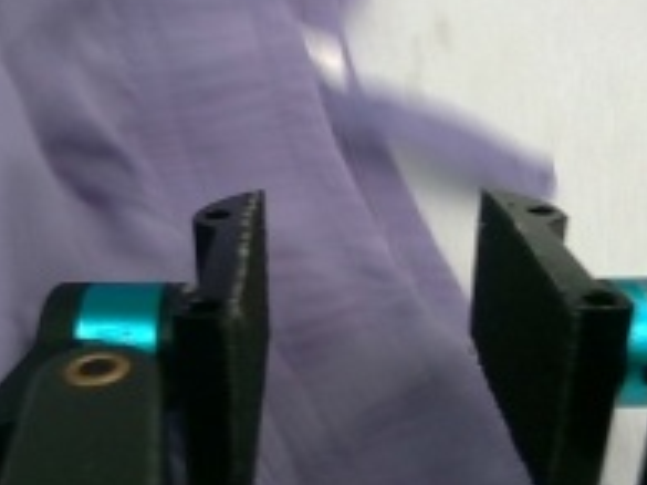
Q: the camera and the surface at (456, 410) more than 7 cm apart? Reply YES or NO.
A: YES.
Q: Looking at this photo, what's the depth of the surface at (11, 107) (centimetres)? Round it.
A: 18 cm.
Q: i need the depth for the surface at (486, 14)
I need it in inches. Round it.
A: 7 in.
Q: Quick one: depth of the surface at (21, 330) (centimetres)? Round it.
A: 14 cm.
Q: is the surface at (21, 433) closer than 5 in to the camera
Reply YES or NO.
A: YES.
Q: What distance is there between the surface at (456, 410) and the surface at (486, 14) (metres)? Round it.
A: 0.11 m.
